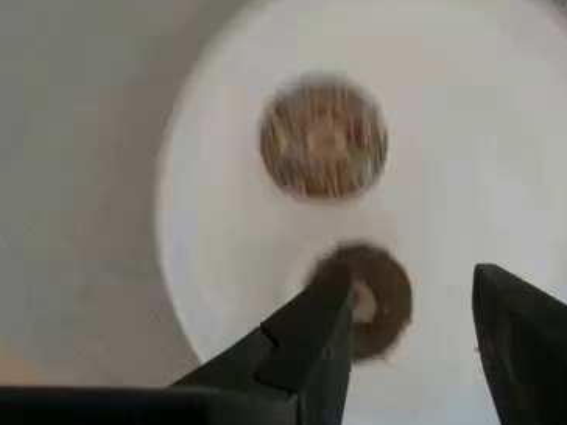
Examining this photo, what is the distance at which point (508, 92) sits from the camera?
21.4 centimetres

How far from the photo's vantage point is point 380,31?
20.1cm

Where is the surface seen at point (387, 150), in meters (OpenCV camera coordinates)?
(0.041, -0.024, 0.193)

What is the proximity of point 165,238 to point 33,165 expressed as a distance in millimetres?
56

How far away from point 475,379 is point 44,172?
0.539 feet

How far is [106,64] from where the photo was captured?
19.2 centimetres

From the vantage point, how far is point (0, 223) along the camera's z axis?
188 mm

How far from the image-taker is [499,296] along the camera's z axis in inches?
3.16

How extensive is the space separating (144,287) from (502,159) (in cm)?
15.8

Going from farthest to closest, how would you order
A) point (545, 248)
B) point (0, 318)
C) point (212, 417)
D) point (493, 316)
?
point (545, 248) > point (0, 318) > point (493, 316) > point (212, 417)

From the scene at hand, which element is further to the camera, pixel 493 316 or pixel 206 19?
pixel 206 19

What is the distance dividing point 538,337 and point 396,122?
150mm

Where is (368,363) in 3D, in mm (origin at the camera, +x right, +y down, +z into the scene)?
(35, 61, 202)

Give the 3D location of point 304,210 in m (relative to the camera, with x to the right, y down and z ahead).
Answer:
(0.009, -0.001, 0.195)

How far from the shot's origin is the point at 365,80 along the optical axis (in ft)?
0.660

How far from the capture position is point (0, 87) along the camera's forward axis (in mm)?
187

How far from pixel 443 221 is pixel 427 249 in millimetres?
14

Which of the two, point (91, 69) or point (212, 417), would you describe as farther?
point (91, 69)

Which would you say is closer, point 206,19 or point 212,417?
point 212,417

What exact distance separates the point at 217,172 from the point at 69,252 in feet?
0.197

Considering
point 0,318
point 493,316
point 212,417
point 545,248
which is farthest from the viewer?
point 545,248

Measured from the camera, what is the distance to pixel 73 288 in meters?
0.192

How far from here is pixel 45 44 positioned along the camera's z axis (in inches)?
7.42
